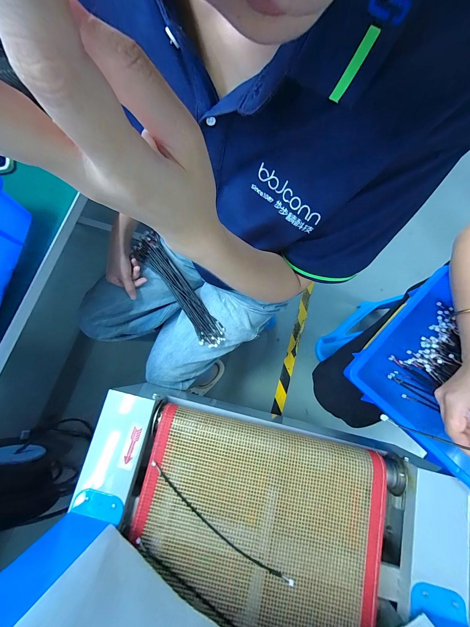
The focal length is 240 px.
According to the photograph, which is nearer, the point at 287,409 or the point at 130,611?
the point at 130,611

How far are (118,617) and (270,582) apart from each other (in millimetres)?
223

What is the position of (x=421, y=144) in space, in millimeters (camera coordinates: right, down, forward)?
(131, -119, 167)

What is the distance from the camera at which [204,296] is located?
553 millimetres

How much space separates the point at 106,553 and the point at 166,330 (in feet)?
1.271

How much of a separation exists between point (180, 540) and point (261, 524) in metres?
0.133

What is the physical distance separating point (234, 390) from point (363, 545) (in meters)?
0.651

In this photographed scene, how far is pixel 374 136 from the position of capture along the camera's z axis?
0.556 ft

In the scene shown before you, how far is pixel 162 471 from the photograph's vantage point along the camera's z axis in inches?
15.78

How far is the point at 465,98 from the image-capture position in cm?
14.5

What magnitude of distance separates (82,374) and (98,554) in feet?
2.611

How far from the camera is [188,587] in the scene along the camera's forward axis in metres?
0.368

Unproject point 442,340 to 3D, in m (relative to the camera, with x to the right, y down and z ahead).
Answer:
(0.402, 0.053, 0.463)

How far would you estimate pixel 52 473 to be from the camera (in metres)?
0.808

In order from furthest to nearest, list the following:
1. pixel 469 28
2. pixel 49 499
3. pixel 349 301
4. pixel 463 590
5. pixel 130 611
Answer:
1. pixel 349 301
2. pixel 49 499
3. pixel 463 590
4. pixel 130 611
5. pixel 469 28

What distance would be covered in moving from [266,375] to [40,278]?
0.835m

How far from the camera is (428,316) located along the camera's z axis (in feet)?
1.607

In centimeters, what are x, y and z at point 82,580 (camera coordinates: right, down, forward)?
(-17.6, 30.9, 27.6)

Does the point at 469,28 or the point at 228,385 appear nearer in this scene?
the point at 469,28

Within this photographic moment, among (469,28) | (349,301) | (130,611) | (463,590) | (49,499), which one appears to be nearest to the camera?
(469,28)

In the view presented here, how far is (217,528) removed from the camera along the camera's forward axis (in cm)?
38.4

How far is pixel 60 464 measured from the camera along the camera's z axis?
83.0 cm

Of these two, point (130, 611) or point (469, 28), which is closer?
point (469, 28)
